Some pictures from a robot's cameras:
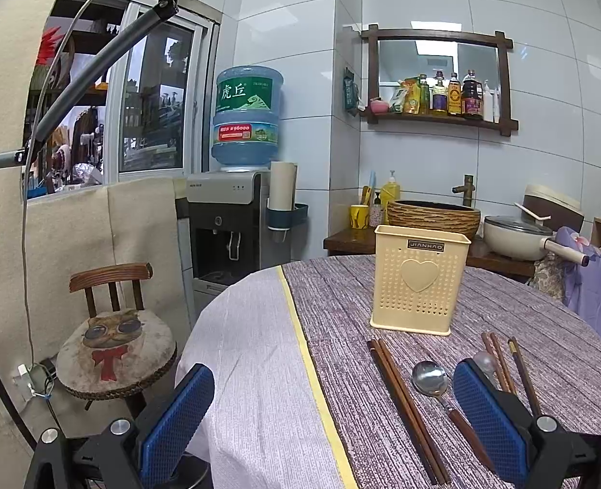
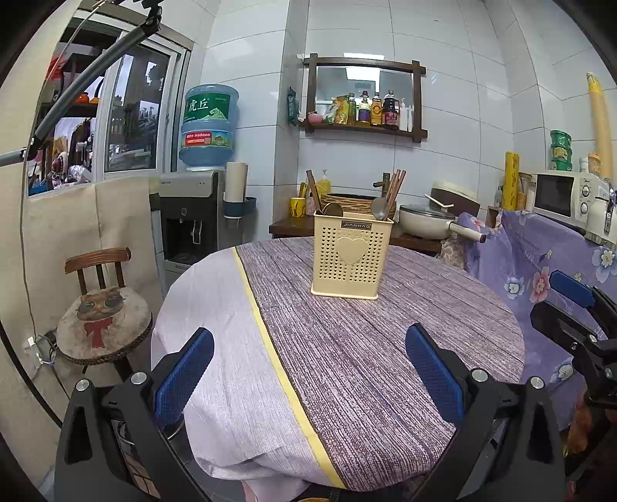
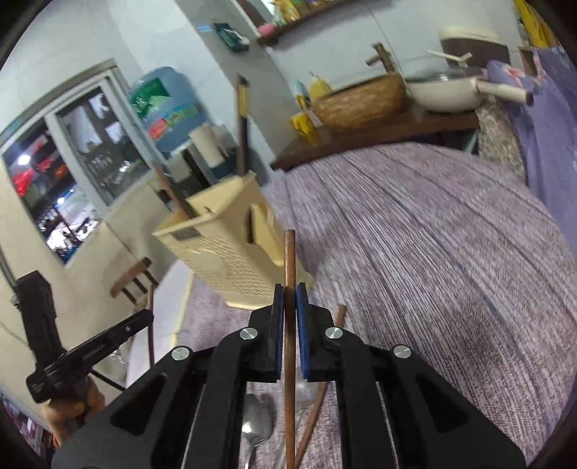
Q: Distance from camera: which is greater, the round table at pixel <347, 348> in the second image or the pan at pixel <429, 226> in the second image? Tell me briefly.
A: The more distant is the pan.
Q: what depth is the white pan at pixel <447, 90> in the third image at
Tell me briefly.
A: About 38.3 centimeters from the camera.
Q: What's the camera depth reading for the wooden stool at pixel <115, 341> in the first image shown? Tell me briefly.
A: 56.5 centimeters.
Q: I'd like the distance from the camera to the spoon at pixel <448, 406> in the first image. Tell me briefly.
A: Maybe 26.0 centimeters.
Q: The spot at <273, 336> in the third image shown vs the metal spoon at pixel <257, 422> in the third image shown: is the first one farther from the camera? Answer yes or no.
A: No.
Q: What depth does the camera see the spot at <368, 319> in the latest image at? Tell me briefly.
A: Approximately 19.9 centimeters.
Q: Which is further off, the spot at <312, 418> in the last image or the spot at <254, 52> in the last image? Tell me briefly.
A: The spot at <254, 52> in the last image is the more distant one.
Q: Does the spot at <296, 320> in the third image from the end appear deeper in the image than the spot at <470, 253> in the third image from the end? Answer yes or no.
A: No.
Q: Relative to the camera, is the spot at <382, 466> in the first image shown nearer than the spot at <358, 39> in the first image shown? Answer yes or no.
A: Yes.
